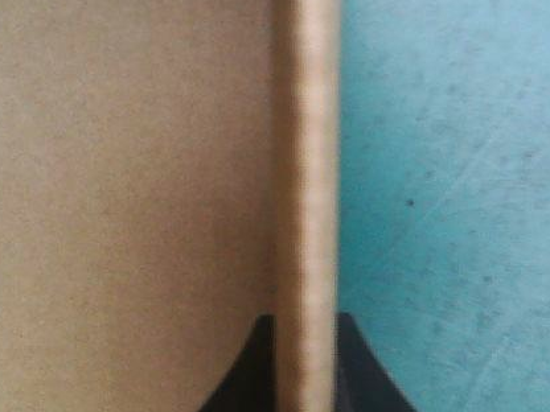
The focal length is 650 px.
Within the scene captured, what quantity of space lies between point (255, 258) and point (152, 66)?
58 mm

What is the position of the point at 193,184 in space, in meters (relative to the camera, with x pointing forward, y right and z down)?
(0.176, -0.022, -0.006)

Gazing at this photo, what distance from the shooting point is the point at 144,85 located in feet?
0.568

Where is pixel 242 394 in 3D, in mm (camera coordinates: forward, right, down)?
(90, -4, 26)

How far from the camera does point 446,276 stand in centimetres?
18.7

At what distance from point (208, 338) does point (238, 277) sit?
0.065 feet

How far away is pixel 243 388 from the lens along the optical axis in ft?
0.302

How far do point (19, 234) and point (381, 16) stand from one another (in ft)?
0.383

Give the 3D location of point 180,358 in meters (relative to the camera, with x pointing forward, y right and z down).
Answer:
(0.186, -0.027, 0.043)

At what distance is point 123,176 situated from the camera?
17.8 cm

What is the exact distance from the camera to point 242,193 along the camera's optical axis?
17.5 centimetres

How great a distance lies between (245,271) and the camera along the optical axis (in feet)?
0.587

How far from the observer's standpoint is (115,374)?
190 mm

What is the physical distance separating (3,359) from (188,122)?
8.9 cm

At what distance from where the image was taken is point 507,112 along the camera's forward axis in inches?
6.96

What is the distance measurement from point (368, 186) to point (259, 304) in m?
0.045

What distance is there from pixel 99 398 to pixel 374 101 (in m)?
0.116

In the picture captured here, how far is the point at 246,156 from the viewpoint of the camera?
0.567ft
